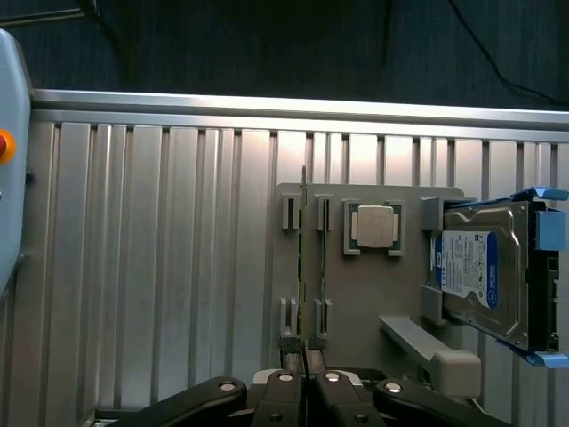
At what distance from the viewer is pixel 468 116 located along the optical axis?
393 mm

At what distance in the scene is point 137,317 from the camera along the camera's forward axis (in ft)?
1.237

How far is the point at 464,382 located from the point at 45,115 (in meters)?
0.471

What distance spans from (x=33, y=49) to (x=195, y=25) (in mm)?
577

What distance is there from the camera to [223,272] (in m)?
0.381

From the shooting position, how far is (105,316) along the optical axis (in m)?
0.377

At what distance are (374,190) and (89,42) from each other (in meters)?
1.308

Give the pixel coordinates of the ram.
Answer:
[303,268]

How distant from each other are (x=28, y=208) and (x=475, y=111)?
0.509 meters

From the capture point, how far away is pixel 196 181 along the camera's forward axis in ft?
1.263

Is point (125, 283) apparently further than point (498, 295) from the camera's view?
Yes

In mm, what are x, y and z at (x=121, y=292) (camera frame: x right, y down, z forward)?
(-176, 81, 378)

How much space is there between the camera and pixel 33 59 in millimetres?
1226

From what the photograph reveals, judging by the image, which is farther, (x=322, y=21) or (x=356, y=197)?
(x=322, y=21)

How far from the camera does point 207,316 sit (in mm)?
378

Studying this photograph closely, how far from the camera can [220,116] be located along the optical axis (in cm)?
39.0

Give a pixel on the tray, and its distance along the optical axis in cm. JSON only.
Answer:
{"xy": [356, 302], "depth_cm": 37.5}

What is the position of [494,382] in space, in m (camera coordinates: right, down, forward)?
(0.234, 0.184, 0.385)

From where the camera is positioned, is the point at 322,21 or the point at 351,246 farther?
the point at 322,21
